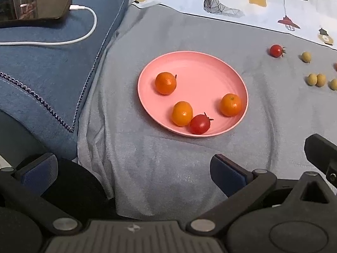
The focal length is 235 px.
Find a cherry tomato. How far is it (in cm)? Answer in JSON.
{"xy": [200, 124], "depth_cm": 35.5}
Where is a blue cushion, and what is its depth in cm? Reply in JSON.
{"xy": [53, 64], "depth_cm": 30.3}
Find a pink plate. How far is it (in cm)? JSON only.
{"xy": [205, 67], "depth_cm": 45.9}
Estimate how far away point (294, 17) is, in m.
0.594
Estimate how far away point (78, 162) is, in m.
0.334
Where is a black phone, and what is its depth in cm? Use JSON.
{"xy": [23, 11], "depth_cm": 31.9}
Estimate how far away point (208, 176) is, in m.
0.323
